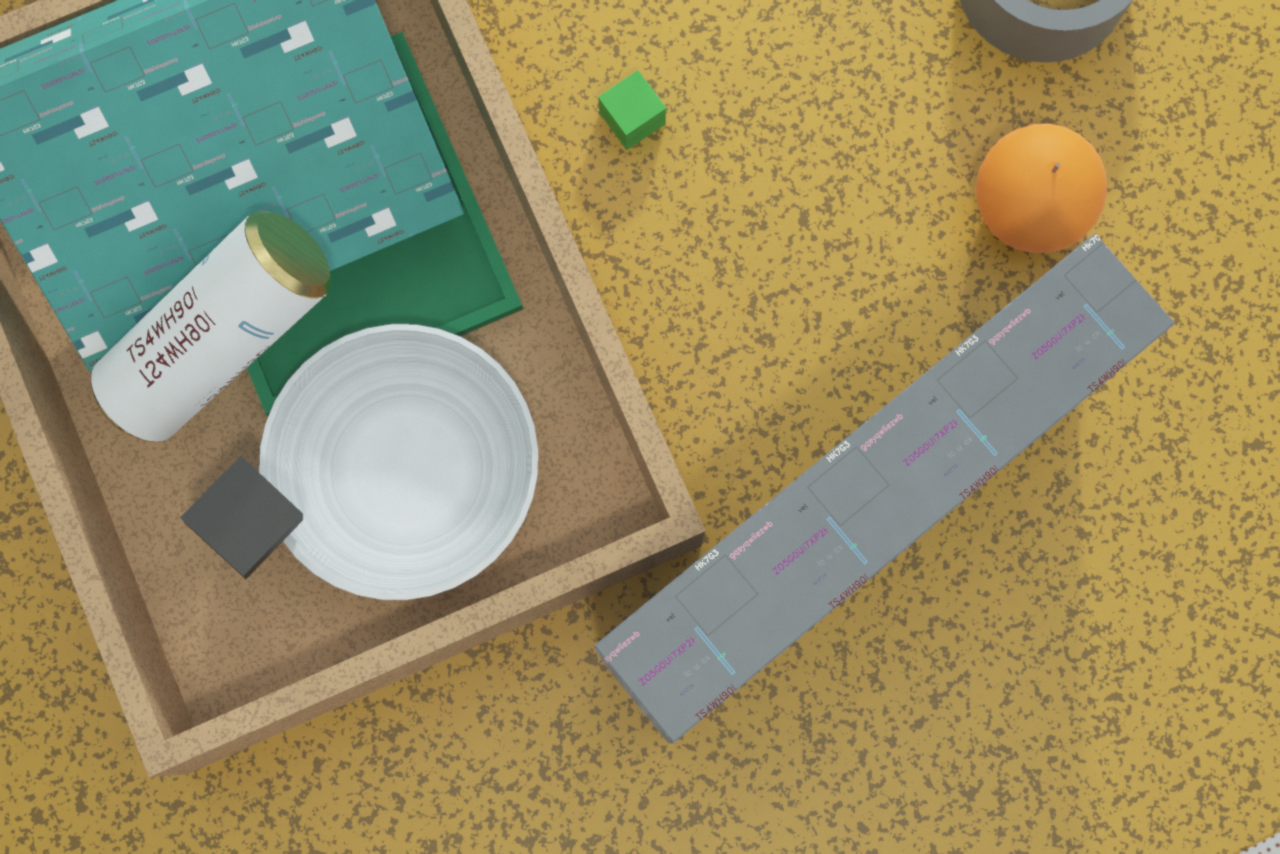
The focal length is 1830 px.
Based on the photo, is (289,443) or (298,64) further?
(289,443)

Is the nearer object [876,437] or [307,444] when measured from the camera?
[876,437]

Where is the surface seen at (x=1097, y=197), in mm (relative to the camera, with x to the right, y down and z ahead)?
(243, -122, 972)

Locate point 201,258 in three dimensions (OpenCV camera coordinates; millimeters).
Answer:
(-227, -87, 948)

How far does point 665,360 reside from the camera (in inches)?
39.82

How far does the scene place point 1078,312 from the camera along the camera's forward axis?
0.82m

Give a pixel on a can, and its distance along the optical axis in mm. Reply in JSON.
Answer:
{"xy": [211, 326], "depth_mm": 894}

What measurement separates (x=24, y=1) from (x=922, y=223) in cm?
52.7

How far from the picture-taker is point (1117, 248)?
3.351 feet

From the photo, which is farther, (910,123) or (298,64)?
(910,123)

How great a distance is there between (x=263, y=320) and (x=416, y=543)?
0.16 meters

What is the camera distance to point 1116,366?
0.82 metres

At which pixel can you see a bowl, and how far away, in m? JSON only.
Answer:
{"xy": [401, 461], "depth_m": 0.995}

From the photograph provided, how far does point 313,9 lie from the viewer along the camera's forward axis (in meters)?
0.90

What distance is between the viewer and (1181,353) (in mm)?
1011

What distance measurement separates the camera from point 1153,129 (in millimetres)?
1033

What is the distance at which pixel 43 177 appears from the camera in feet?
2.97

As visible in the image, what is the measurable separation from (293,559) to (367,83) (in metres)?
0.26

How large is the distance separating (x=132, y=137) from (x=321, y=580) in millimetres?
253
